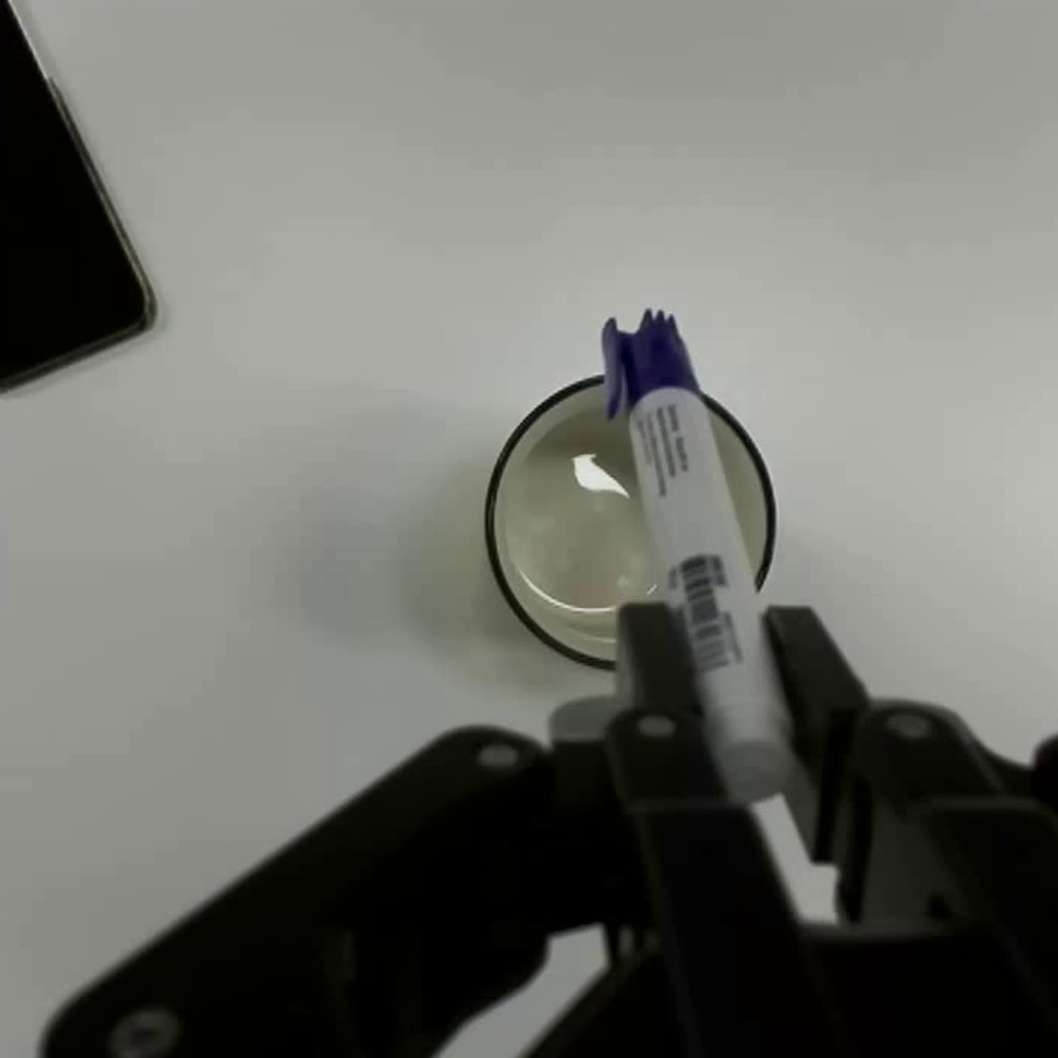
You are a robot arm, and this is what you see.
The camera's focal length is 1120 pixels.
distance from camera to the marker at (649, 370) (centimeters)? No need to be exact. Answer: approximately 20 centimeters
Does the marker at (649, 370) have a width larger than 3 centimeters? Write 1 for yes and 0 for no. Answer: 0
